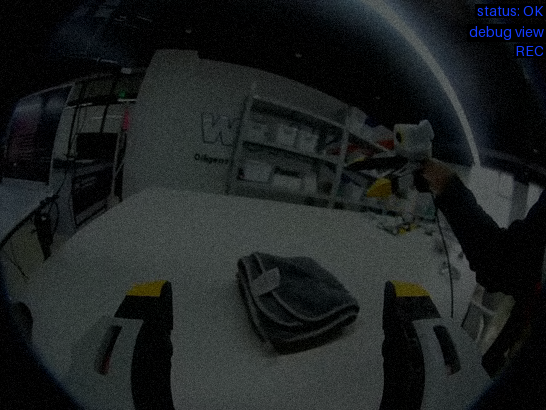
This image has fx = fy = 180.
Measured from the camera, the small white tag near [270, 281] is 0.261 metres away.
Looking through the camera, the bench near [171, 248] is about 0.387 metres away.
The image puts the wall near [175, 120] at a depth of 2.141 metres.
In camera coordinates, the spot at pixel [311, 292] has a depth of 0.264 metres.
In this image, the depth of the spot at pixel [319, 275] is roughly 0.315 metres.
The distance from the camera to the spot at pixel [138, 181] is 2.112 metres.
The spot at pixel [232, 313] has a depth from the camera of 0.249 metres.
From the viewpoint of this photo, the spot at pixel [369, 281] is 0.414 metres away.
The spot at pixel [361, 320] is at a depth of 0.265 metres.
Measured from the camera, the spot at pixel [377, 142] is 3.690 metres away.
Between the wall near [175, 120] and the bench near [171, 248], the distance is 2.518 metres.
